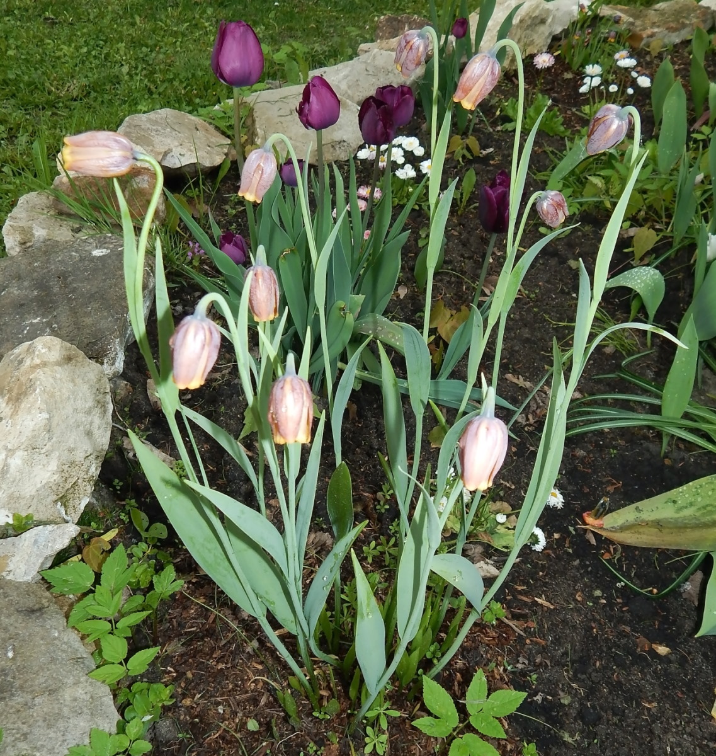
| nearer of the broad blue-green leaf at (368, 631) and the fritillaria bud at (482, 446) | The fritillaria bud. |
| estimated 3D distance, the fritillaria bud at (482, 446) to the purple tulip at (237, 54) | 50.7 cm. |
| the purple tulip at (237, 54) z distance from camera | 98.5 cm. |
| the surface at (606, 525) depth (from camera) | 108.6 cm. |
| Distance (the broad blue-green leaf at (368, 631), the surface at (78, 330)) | 54.0 cm. |
